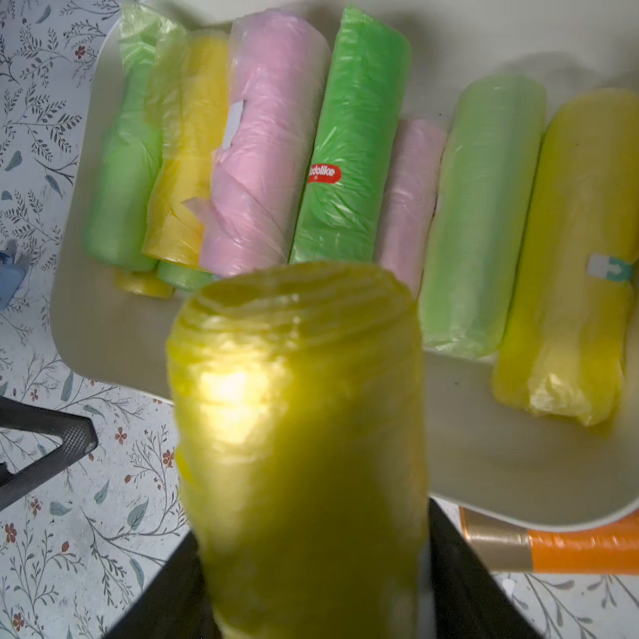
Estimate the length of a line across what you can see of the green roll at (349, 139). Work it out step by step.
True size ~ 4.0 cm
Edge pixels: (316, 133), (391, 148)
Apparent size = sqrt((391 - 316)**2 + (148 - 133)**2) = 76 px
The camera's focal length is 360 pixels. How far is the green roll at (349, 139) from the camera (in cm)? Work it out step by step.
Depth = focal length * true size / apparent size = 360 * 4.0 / 76 = 18.9 cm
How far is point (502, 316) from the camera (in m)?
0.189
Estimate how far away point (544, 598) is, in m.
0.205
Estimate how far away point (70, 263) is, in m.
0.265
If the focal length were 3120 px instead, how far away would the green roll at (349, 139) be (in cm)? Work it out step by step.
Depth = focal length * true size / apparent size = 3120 * 4.0 / 76 = 164.2 cm
